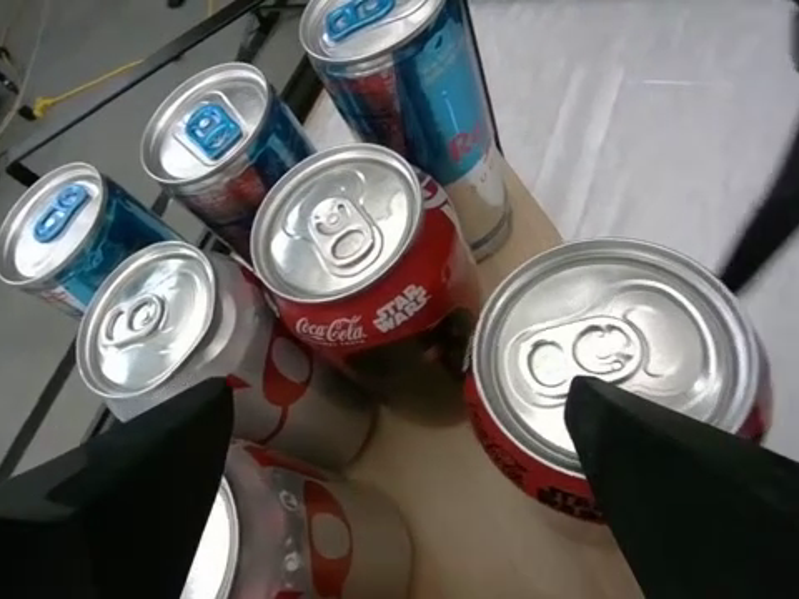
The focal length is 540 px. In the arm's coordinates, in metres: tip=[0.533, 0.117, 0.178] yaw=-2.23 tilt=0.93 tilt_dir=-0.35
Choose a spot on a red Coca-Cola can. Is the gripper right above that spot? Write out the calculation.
Red Coca-Cola can: at (350, 250)
Going straight down, the gripper lands at: (501, 504)
Gap right in the picture ≈ -0.016 m
Gap up in the picture ≈ 0.046 m
Picture right, in the arm's axes = (cos(yaw), sin(yaw)) = (cos(-2.23), sin(-2.23)) = (-0.612, -0.790)
Picture up, in the arm's axes = (-sin(yaw), cos(yaw)) = (0.790, -0.612)
Move = gap right × picture right + gap up × picture up = -0.016 × (-0.612, -0.790) + 0.046 × (0.790, -0.612) = (0.046, -0.016) m
New position = tip + move = (0.533, 0.117) + (0.046, -0.016) = (0.579, 0.101) m
Distance to move = √(0.046² + (-0.016)²) = 0.049 m
Lined up (within 0.02 m)? 0.049 ≥ 0.02, so no
